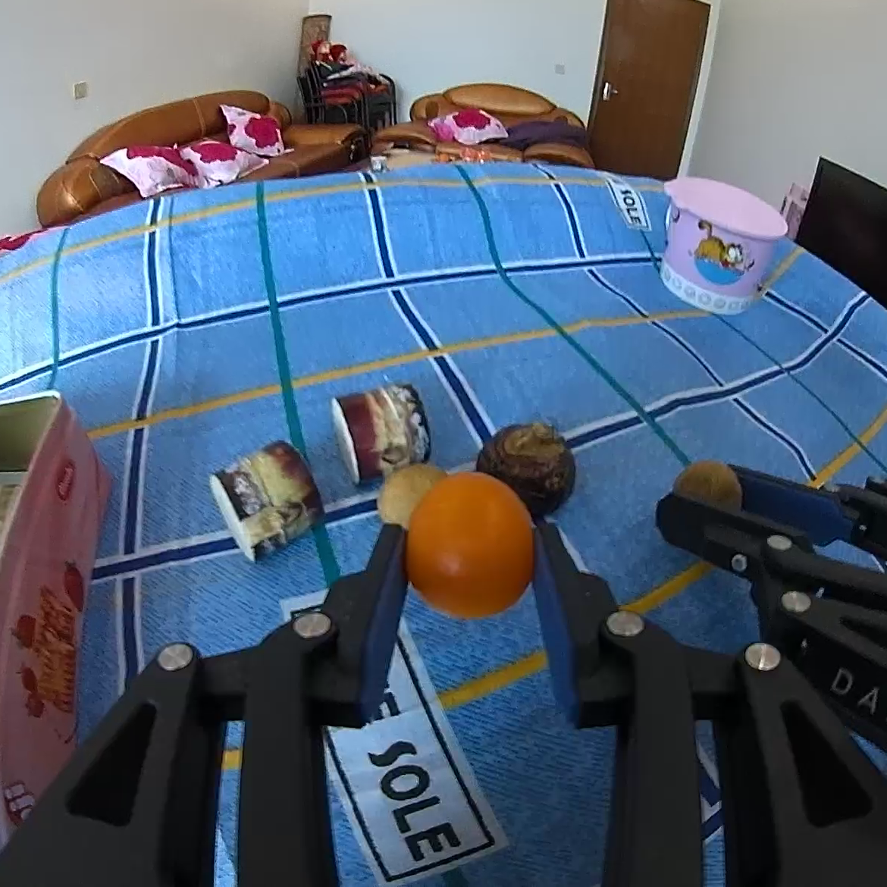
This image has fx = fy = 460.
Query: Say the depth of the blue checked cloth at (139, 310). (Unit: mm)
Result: 231 millimeters.
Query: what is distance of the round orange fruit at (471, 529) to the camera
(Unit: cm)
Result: Estimated at 10.8 centimeters.
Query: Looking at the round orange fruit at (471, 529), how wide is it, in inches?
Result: Around 1.2 inches across.
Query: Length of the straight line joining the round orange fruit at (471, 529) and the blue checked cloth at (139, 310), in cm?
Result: Just about 25.9 centimeters.
